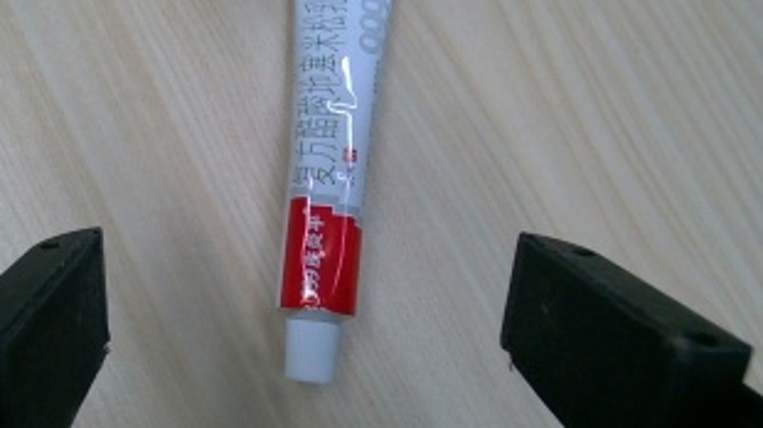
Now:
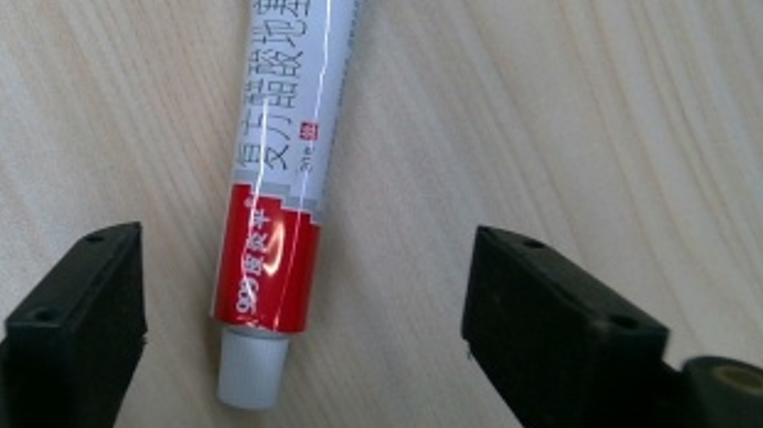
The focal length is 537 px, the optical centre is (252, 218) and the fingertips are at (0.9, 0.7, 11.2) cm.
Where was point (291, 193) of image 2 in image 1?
[339, 202]
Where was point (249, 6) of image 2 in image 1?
[295, 66]
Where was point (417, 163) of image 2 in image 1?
[431, 188]
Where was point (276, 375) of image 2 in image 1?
[333, 354]
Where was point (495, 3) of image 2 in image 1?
[479, 66]
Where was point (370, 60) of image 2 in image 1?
[387, 108]
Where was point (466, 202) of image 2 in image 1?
[473, 219]
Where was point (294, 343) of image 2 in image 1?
[343, 331]
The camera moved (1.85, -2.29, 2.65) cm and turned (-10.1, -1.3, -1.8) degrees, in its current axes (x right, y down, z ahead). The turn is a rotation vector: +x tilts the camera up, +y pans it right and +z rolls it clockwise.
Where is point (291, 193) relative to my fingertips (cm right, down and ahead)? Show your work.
In image 1: (339, 202)
Lens distortion: small
Corrected for the turn = (339, 202) rotated by (10.1, 1.3, 1.8) degrees = (356, 109)
Parallax in y = 109 - 193 = -84 px
Pixels from centre = 109 - 218 = -109 px
Depth = (focal length * move down - pixels from centre * move ahead) / parallax = (537 * (-2.29) - (-109) * 2.65) / (-84) = (-1229.73 - (-288.85)) / (-84) = -940.88 / (-84) = 11.2 cm
Right of the camera = (x - centre x) * depth / focal length = (291 - 252) * 11.2 / 537 = 0.8 cm
Down from the camera = (y - centre y) * depth / focal length = (193 - 218) * 11.2 / 537 = -0.5 cm
Offset = (right, down, depth) - fingertips = (0.8, -0.5, 11.2) - (0.9, 0.7, 11.2) = (-0.1, -1.2, 0.0) cm
Between the fingers? maybe
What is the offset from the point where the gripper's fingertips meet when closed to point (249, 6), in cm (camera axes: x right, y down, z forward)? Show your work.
In image 1: (295, 66)
Lens distortion: small
Corrected for the turn = (295, 66) rotated by (10.1, 1.3, 1.8) degrees = (317, -42)
Parallax in x = 317 - 249 = 68 px
Pixels from centre = 317 - 252 = 65 px
Depth = (focal length * move right - pixels from centre * move ahead) / parallax = (537 * 1.85 - 65 * 2.65) / 68 = (993.45 - 172.25) / 68 = 821.2 / 68 = 12.1 cm
Right of the camera = (x - centre x) * depth / focal length = (249 - 252) * 12.1 / 537 = -0.1 cm
Down from the camera = (y - centre y) * depth / focal length = (6 - 218) * 12.1 / 537 = -4.8 cm
Offset = (right, down, depth) - fingertips = (-0.1, -4.8, 12.1) - (0.9, 0.7, 11.2) = (-1.0, -5.5, 0.9) cm
Between the fingers? no
